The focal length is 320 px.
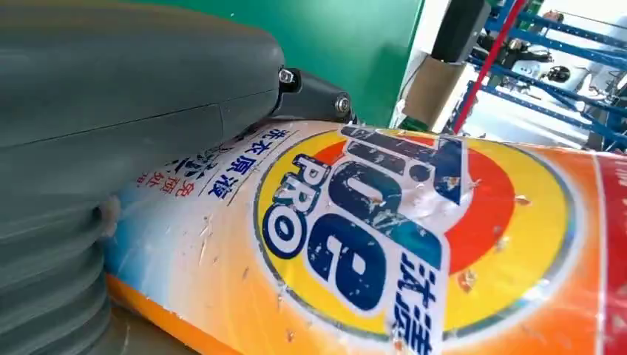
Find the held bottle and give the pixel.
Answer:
[414,244]

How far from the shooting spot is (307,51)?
471 millimetres

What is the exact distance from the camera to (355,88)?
2.196 feet
